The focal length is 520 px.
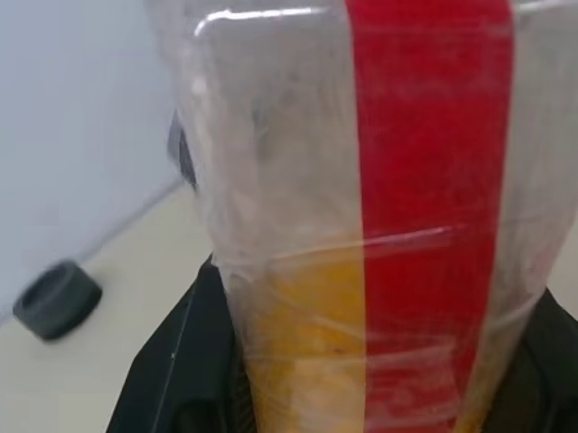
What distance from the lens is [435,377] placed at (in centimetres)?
6.2

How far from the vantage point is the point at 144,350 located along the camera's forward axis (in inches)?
2.51

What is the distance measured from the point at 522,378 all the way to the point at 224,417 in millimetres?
36

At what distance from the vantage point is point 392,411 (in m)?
0.064

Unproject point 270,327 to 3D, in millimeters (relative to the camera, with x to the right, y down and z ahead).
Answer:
(-2, 14, 64)

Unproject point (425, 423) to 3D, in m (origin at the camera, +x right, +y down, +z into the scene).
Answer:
(0.017, 0.027, 0.065)

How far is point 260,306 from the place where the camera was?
6.3 centimetres

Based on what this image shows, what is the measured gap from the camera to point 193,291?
0.231ft

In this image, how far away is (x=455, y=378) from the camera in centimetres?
6.3

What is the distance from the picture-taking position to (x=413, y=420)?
6.5 cm

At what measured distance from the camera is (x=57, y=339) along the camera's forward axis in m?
0.459

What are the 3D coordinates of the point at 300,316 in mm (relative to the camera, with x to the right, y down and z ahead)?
(1, 12, 61)

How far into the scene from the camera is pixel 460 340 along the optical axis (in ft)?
0.200
